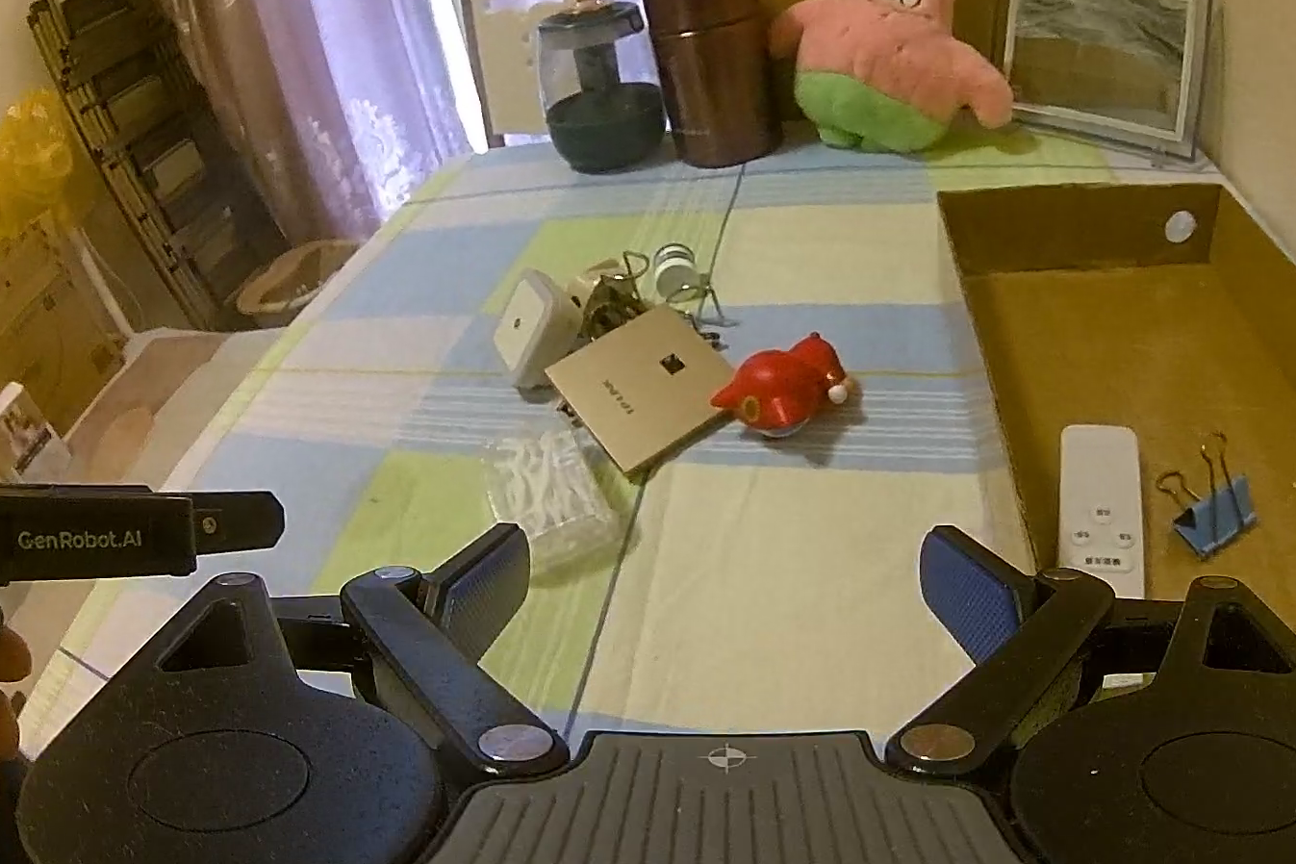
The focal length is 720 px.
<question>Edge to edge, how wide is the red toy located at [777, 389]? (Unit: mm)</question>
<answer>Somewhere near 46 millimeters.</answer>
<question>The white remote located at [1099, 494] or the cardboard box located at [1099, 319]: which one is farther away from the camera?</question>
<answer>That would be the cardboard box.</answer>
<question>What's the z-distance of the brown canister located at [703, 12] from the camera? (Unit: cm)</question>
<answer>Looks like 59.8 centimeters.</answer>
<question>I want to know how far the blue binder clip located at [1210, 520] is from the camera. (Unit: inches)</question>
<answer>Depth: 10.4 inches.</answer>
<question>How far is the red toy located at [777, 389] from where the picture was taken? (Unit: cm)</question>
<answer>35.7 centimeters.</answer>
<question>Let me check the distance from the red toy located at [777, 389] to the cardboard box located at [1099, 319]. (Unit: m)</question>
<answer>About 0.216 meters.</answer>
